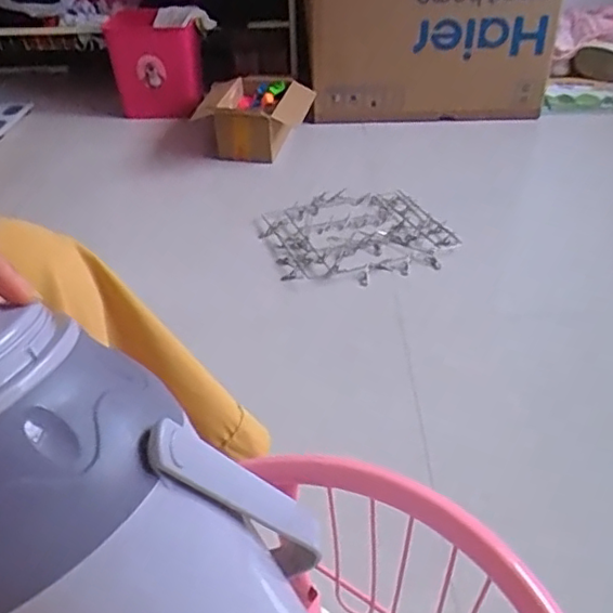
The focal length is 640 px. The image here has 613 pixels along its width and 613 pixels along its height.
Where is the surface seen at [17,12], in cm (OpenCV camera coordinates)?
(-84.6, -86.2, 188.5)

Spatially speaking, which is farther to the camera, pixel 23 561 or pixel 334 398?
pixel 334 398

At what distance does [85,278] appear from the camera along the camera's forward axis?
1.431 feet

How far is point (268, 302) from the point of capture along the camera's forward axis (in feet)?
3.95

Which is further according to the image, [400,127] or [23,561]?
[400,127]

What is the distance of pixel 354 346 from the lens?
1115 millimetres

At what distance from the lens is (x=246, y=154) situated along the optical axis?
1545 millimetres

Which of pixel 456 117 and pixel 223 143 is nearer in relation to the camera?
pixel 223 143

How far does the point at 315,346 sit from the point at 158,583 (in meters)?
0.87

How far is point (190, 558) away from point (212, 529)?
15mm

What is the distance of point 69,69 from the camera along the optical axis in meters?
1.93

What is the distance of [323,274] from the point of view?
1.20 metres

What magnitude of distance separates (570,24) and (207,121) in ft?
4.77

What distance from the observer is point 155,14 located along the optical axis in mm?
1887

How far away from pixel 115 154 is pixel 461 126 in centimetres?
99.1

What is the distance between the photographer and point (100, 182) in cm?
176.0

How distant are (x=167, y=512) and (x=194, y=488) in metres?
0.01

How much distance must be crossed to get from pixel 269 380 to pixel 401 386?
0.24 meters

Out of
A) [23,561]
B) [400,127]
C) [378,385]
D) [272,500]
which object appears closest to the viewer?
[23,561]

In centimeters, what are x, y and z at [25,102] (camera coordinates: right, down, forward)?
(-86.4, -62.7, 197.7)

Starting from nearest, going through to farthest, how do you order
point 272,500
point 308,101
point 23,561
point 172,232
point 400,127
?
1. point 23,561
2. point 272,500
3. point 172,232
4. point 308,101
5. point 400,127

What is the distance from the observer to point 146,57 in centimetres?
177.6

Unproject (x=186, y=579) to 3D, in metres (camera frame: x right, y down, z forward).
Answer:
(-0.054, 0.122, 0.288)
